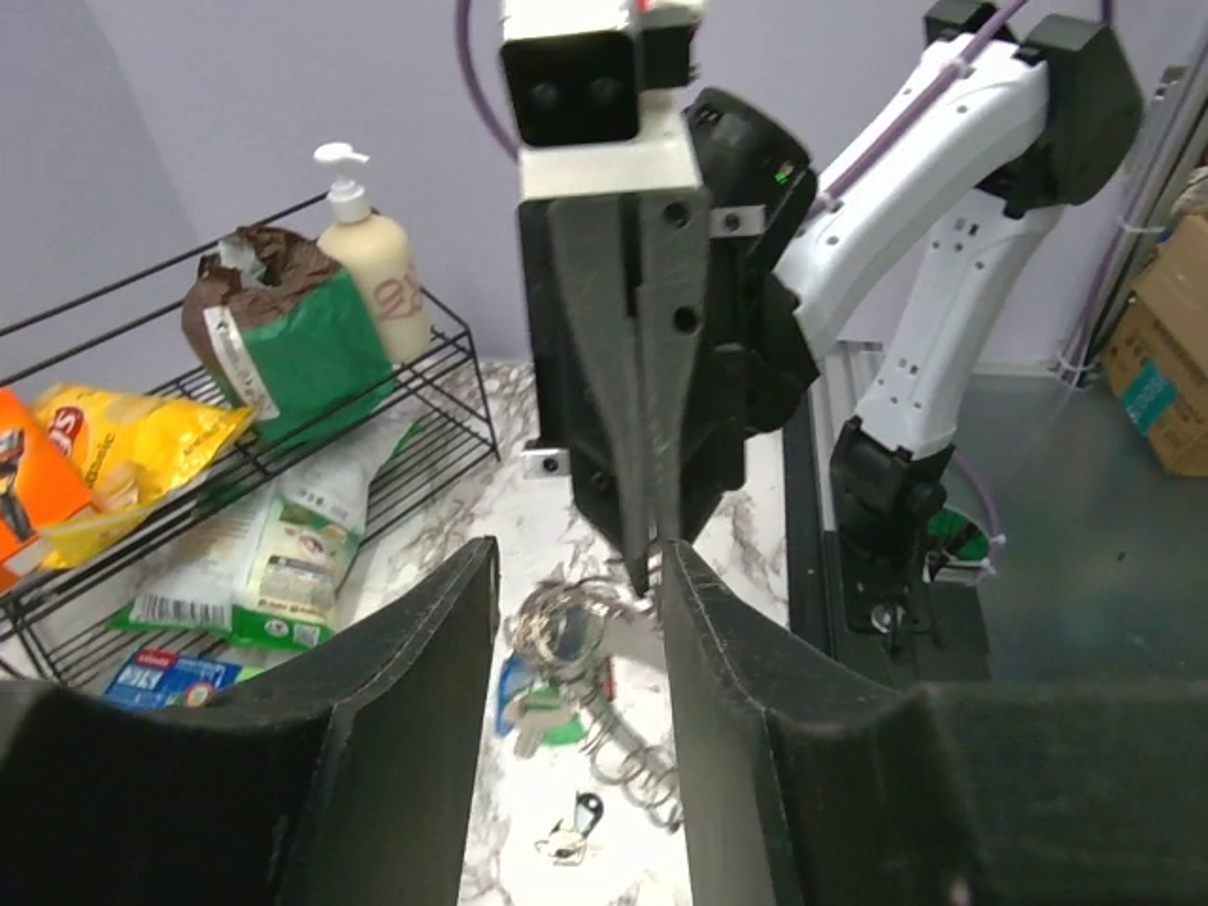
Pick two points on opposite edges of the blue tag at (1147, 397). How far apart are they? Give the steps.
Real size ≈ 5.3 cm
Edges: (1130, 417), (1165, 377)
Apparent size = sqrt((1165 - 1130)^2 + (417 - 377)^2) = 53 px
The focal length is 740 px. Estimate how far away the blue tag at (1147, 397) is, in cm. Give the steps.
Depth = focal length * real size / apparent size = 740 * 5.3 / 53 = 74.0 cm
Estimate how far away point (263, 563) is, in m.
0.594
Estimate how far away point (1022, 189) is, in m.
0.424
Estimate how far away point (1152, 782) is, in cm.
3.1
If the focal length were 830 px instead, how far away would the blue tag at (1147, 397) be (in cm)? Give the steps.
Depth = focal length * real size / apparent size = 830 * 5.3 / 53 = 83.0 cm
